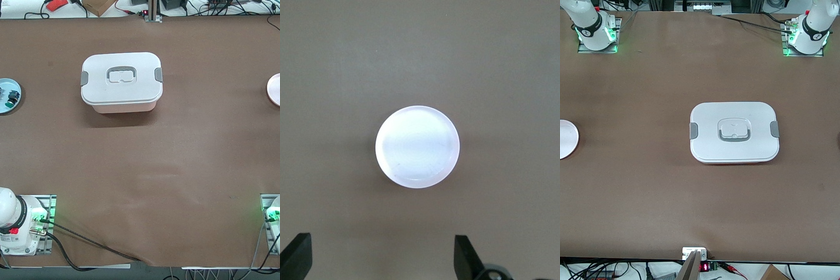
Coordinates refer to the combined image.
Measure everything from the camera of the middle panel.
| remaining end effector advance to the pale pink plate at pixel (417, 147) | 388 millimeters |
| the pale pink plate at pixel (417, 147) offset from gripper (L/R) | 51 millimeters right |
